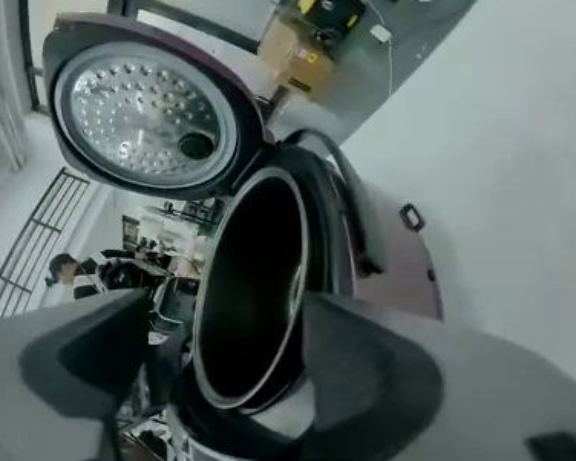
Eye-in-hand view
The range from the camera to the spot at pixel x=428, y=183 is twenty-nine centimetres.
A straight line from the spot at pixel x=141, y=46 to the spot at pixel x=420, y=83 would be thirty-nine centimetres long.
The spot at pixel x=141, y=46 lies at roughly thirteen centimetres from the camera.
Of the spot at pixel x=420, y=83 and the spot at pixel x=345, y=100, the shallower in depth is the spot at pixel x=420, y=83.
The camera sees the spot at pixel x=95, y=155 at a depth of twenty-five centimetres.
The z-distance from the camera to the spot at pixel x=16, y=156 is two hundred fifty-three centimetres.
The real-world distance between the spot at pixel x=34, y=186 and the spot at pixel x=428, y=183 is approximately six hundred centimetres.
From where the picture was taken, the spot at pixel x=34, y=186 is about two hundred ninety-two centimetres away.
